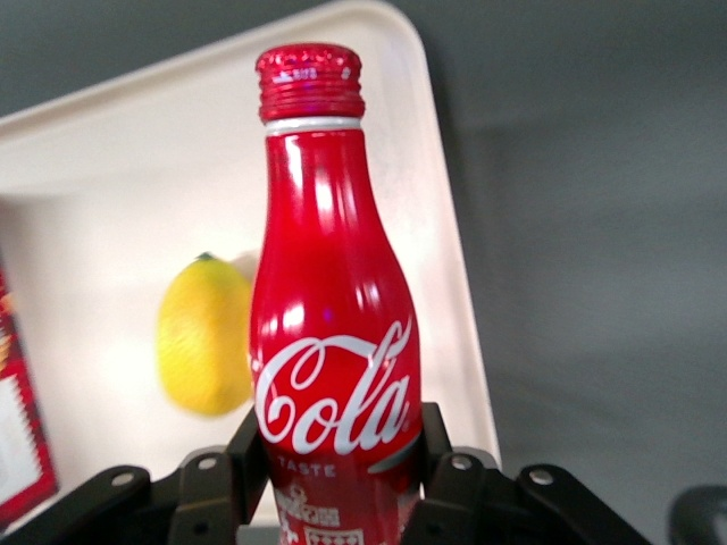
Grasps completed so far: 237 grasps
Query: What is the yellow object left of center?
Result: It looks like a lemon.
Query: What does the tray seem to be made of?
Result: The tray seems to be made of plastic.
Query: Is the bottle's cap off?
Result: No, it's on.
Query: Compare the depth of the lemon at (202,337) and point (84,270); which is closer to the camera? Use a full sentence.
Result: Between point (84,270) and the lemon at (202,337), the nearer to the camera turns out to be the lemon at (202,337).
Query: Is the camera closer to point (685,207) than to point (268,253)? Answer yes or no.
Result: No.
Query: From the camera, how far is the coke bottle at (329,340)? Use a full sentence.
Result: In camera coordinates, the coke bottle at (329,340) has a depth of 10.3 centimeters.
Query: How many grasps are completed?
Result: 237 grasps have been completed so far.
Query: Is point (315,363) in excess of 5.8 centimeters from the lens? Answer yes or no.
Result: Yes.
